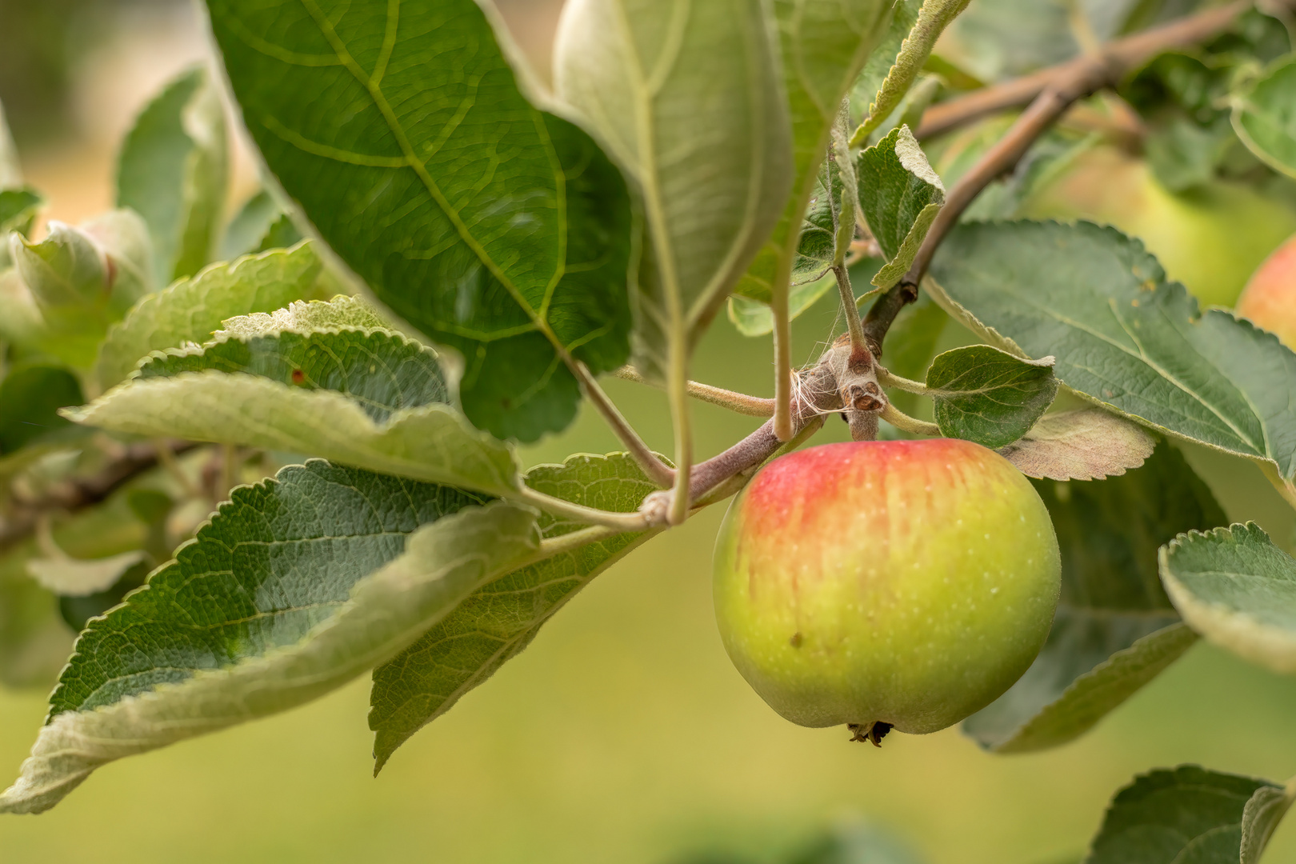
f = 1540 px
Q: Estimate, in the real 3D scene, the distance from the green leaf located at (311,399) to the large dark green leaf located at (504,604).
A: I'd say 73 mm.
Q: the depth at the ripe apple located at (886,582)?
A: 269 mm, roughly.
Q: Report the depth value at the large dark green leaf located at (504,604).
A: About 301 mm.
